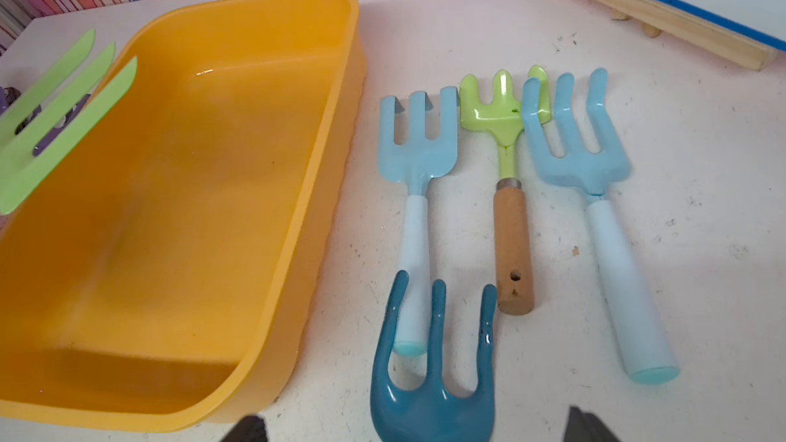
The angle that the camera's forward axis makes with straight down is 35 deg.
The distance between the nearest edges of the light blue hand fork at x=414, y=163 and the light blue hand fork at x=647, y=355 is 52 mm.
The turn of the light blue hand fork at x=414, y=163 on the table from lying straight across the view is 79 deg.
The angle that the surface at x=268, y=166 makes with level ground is 1 deg.
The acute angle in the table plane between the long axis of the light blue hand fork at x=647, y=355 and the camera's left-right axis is 88 deg.
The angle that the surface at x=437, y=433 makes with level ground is 20 deg.
